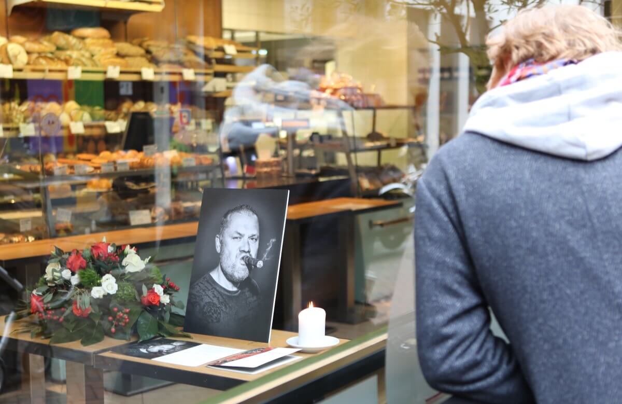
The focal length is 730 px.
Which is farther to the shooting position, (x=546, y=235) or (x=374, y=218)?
(x=374, y=218)

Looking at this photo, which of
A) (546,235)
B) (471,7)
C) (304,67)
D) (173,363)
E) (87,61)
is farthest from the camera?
(304,67)

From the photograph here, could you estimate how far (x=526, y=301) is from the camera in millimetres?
1024

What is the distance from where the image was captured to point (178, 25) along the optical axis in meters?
5.57

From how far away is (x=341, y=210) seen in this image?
4.58 meters

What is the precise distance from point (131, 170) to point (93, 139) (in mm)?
468

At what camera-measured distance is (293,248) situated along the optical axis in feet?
13.7

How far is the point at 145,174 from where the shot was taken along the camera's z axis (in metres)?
4.38

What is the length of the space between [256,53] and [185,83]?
75cm

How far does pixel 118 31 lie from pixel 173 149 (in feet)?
3.39

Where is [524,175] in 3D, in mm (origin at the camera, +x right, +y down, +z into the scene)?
(299, -38, 1024)

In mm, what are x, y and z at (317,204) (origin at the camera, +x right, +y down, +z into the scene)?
(41, 17, 4680)

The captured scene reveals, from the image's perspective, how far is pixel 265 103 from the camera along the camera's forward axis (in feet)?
18.2

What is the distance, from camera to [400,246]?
4973 mm

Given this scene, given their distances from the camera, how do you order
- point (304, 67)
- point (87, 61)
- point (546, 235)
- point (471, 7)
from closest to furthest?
1. point (546, 235)
2. point (471, 7)
3. point (87, 61)
4. point (304, 67)

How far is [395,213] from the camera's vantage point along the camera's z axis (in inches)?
199

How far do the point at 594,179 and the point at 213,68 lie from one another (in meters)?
4.74

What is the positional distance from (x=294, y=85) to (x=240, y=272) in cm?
415

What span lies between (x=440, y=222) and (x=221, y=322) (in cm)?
90

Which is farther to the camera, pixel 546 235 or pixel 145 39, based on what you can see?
pixel 145 39

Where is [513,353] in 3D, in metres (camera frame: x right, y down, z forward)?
(0.30, 0.23, 1.10)

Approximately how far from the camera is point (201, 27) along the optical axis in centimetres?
582
